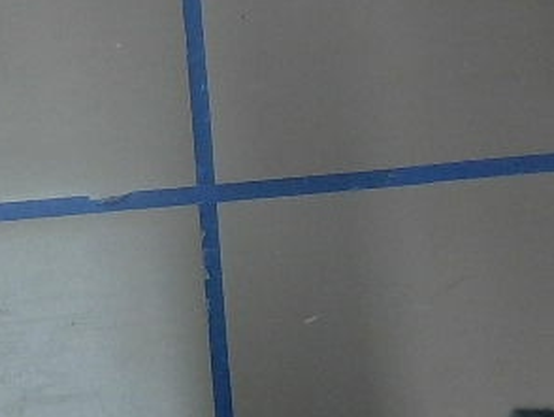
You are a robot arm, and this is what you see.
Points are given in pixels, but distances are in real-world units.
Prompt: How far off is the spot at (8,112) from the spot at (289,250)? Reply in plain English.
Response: Straight line: 167mm.

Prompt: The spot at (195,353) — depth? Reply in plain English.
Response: It's about 478mm away.

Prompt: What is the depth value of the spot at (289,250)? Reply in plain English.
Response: Looks like 480mm.

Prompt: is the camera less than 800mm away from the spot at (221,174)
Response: yes

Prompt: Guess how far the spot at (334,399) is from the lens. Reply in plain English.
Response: About 488mm from the camera.

